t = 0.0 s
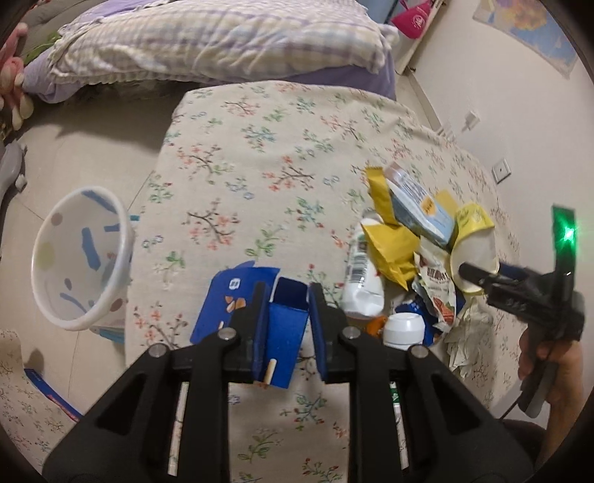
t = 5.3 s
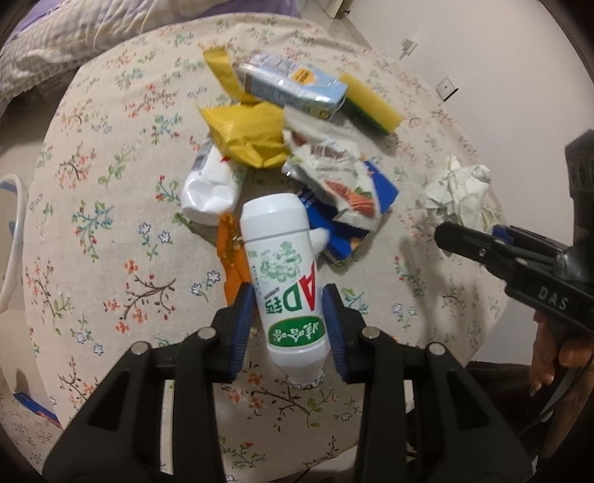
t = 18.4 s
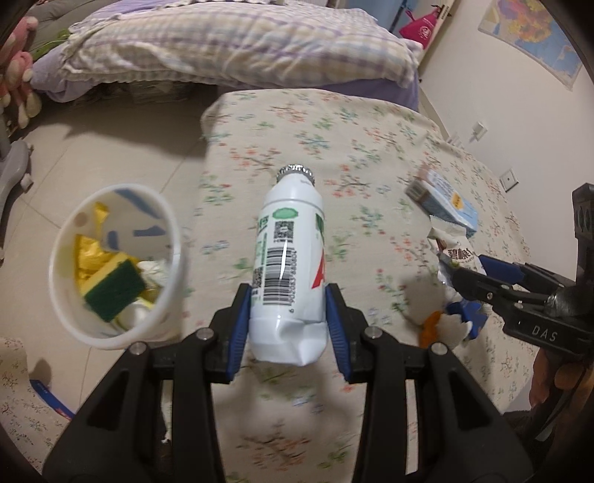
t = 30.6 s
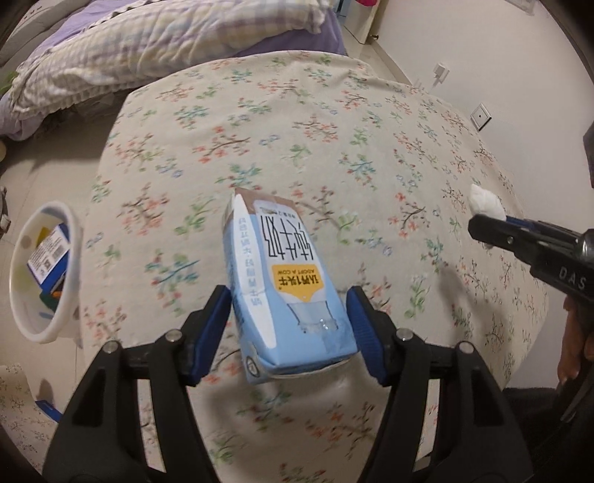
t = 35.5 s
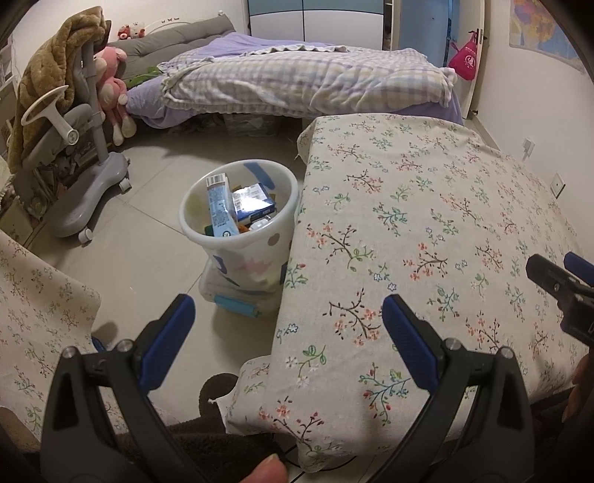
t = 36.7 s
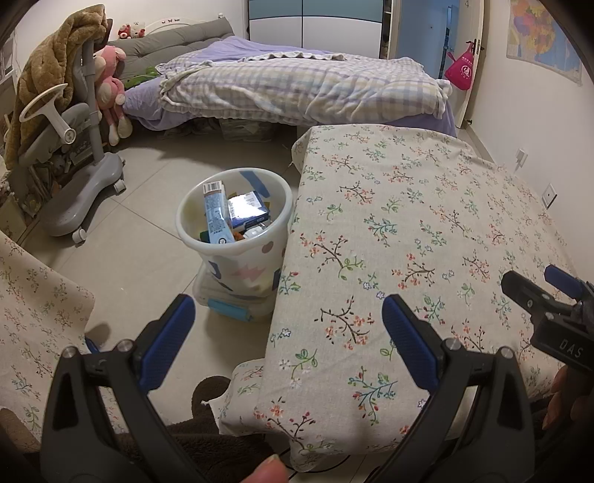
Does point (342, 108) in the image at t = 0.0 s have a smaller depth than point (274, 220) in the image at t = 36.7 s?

Yep

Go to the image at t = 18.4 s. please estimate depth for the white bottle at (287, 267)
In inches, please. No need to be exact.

4 inches

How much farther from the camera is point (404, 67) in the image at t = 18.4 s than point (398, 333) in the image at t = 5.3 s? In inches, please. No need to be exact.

6 inches

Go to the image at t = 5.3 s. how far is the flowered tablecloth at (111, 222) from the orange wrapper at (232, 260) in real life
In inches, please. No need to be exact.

4 inches

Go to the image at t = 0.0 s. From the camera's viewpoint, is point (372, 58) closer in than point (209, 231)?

Nope

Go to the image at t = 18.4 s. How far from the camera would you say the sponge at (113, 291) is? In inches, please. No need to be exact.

8 inches

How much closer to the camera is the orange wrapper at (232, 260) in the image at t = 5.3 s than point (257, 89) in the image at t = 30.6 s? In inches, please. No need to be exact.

5 inches

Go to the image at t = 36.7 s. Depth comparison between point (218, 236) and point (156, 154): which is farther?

Point (156, 154)

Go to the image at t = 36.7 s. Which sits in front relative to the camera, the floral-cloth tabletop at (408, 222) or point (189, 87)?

The floral-cloth tabletop at (408, 222)

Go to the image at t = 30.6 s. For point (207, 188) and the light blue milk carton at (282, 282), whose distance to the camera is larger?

Point (207, 188)

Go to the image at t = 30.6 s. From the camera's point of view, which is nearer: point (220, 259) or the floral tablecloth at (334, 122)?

Point (220, 259)

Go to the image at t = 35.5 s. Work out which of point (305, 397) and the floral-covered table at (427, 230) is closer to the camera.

Point (305, 397)

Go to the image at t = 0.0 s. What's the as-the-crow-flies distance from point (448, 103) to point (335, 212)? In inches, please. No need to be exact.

57 inches

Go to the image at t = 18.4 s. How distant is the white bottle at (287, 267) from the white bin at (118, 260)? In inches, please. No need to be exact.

10 inches

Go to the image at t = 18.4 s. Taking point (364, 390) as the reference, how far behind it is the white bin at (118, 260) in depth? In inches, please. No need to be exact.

3 inches

